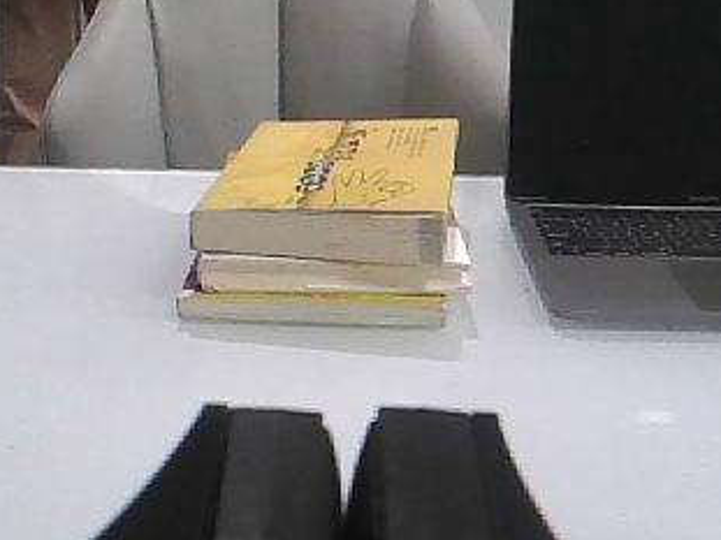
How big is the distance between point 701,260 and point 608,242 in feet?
0.201

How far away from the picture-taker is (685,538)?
0.466 m

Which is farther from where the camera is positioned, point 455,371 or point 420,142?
point 420,142

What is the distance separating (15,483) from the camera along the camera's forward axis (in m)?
0.493

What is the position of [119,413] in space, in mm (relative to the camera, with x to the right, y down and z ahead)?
(-117, 69, 551)

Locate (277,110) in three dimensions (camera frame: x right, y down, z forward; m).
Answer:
(-0.090, -0.172, 1.218)

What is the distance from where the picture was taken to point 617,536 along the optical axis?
466mm

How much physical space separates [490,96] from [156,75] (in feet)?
1.096

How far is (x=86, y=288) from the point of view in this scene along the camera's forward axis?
27.47 inches

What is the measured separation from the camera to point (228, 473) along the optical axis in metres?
0.104

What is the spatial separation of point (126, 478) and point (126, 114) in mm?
664

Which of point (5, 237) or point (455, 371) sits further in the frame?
point (5, 237)

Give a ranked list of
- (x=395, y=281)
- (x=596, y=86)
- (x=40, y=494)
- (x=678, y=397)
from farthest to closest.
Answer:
1. (x=596, y=86)
2. (x=395, y=281)
3. (x=678, y=397)
4. (x=40, y=494)

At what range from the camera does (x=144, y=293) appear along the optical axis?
2.269 ft

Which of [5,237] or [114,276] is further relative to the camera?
[5,237]

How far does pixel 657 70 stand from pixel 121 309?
0.422 metres

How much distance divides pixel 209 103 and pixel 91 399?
2.144 ft

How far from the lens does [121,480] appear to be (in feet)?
1.629

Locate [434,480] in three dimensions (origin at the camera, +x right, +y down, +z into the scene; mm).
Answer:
(7, 19, 103)

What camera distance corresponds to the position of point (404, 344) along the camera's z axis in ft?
2.064

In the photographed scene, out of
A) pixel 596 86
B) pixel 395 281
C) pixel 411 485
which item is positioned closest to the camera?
pixel 411 485

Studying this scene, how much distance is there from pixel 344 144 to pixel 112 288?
0.183 m

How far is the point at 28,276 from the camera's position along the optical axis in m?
0.712
